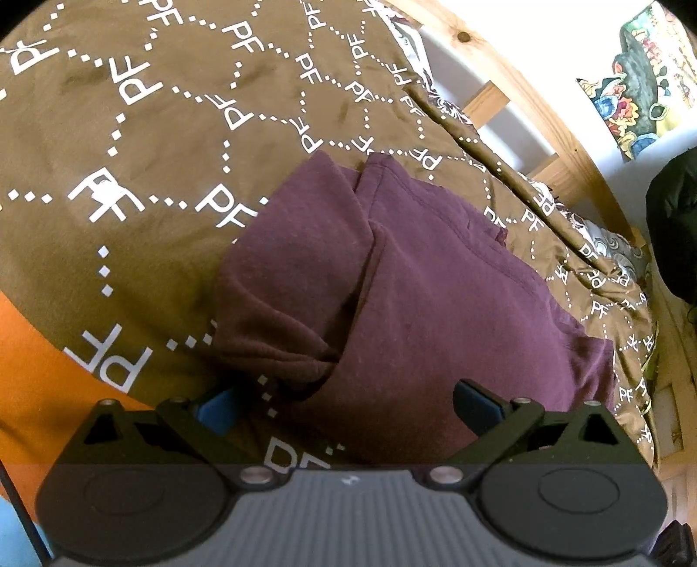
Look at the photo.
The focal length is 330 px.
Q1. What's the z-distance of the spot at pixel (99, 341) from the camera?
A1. 0.103 meters

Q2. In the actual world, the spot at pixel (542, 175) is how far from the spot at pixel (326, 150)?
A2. 0.478 meters

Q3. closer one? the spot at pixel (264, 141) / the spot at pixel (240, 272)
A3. the spot at pixel (240, 272)

